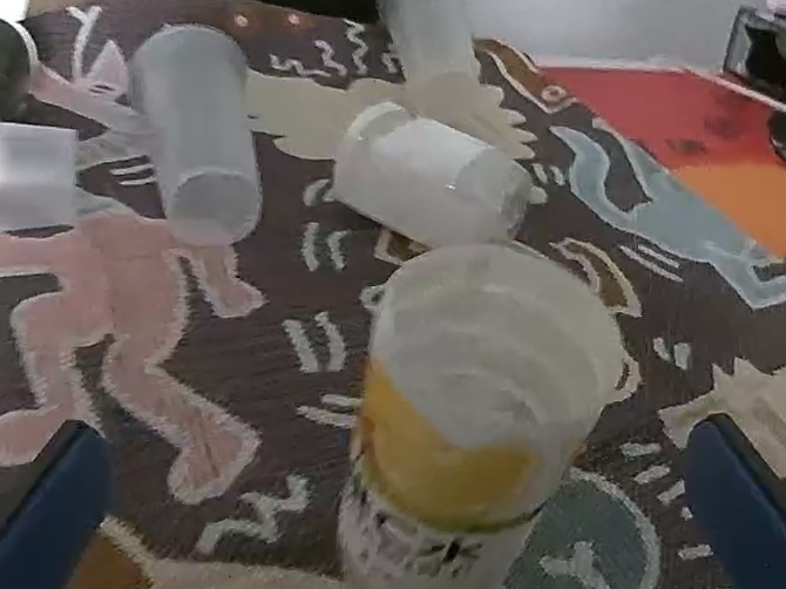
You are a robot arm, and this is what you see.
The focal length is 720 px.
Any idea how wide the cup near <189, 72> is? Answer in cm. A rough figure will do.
6 cm or so.
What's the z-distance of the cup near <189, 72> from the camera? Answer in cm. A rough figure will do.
44 cm, roughly.
